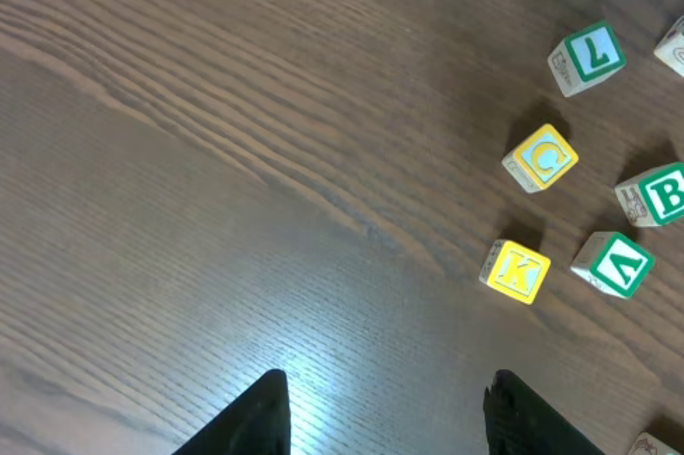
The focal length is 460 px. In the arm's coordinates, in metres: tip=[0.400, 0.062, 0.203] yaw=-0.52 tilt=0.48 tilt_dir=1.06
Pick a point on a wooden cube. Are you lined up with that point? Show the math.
Wooden cube: at (516, 267)
Where the gripper would land: (383, 293)
Offset right in the image ≈ 0.079 m
Offset up in the image ≈ 0.019 m
Image right, in the arm's axes = (cos(yaw), sin(yaw)) = (cos(-0.52), sin(-0.52)) = (0.868, -0.497)
Image up, in the arm's axes = (-sin(yaw), cos(yaw)) = (0.497, 0.868)
Move = offset right × image right + offset up × image up = 0.079 × (0.868, -0.497) + 0.019 × (0.497, 0.868) = (0.078, -0.023) m
Goal = tip + move = (0.400, 0.062) + (0.078, -0.023) = (0.478, 0.039) m
Distance to move = √(0.078² + (-0.023)²) = 0.081 m
Lined up (within 0.02 m)? 0.081 ≥ 0.02, so no
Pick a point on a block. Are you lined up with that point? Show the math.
Block: at (541, 159)
Where the gripper would land: (383, 293)
Offset right in the image ≈ 0.093 m
Offset up in the image ≈ 0.085 m
Image right, in the arm's axes = (cos(yaw), sin(yaw)) = (cos(-0.52), sin(-0.52)) = (0.868, -0.497)
Image up, in the arm's axes = (-sin(yaw), cos(yaw)) = (0.497, 0.868)
Move = offset right × image right + offset up × image up = 0.093 × (0.868, -0.497) + 0.085 × (0.497, 0.868) = (0.123, 0.028) m
Goal = tip + move = (0.400, 0.062) + (0.123, 0.028) = (0.523, 0.090) m
Distance to move = √(0.123² + 0.028²) = 0.126 m
Lined up (within 0.02 m)? 0.126 ≥ 0.02, so no
